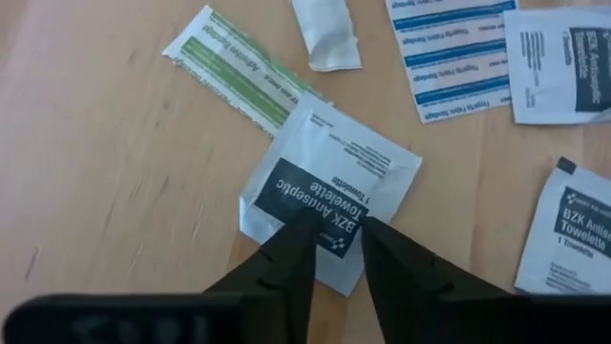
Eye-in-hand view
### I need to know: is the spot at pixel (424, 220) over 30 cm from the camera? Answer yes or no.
No

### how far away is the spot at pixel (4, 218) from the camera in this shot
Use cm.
9.5 cm

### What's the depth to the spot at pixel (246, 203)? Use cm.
10.6 cm

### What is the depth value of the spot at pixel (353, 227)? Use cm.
11.0 cm

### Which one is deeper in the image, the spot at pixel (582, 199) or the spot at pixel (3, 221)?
The spot at pixel (582, 199)

